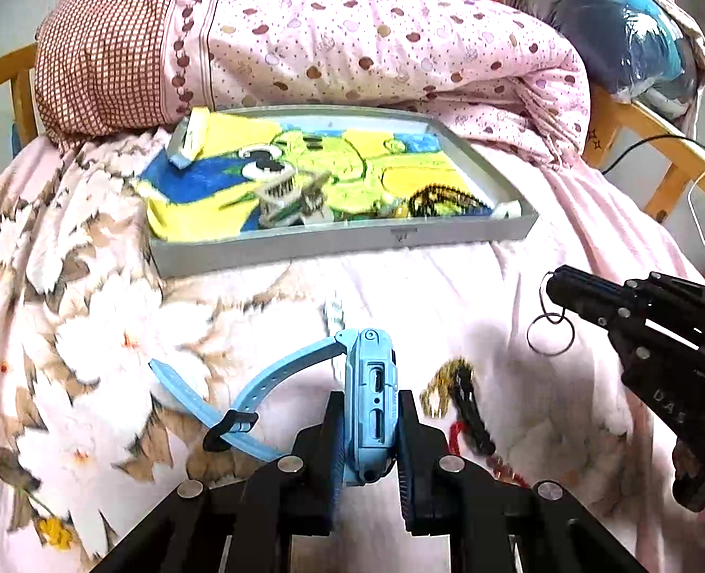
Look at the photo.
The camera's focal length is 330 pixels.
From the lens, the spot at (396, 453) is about 0.09 m away.
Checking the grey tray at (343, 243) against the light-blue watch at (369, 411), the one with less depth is the light-blue watch.
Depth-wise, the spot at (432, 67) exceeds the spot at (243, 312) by 0.16 m.
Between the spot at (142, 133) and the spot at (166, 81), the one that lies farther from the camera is the spot at (142, 133).
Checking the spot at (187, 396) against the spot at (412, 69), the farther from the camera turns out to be the spot at (412, 69).
